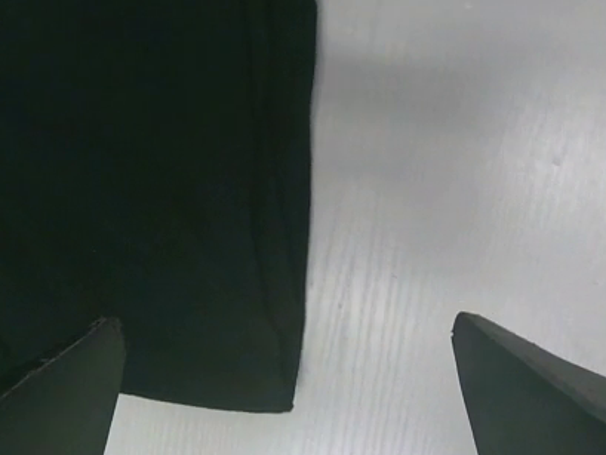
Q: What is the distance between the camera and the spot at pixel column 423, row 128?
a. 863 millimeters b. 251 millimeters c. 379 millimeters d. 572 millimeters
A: b.
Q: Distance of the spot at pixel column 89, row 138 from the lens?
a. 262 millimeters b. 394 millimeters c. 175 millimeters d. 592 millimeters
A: a.
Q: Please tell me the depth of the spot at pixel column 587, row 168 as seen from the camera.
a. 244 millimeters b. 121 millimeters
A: a.
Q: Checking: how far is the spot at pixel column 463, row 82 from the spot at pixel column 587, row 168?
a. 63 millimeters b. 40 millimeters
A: a.
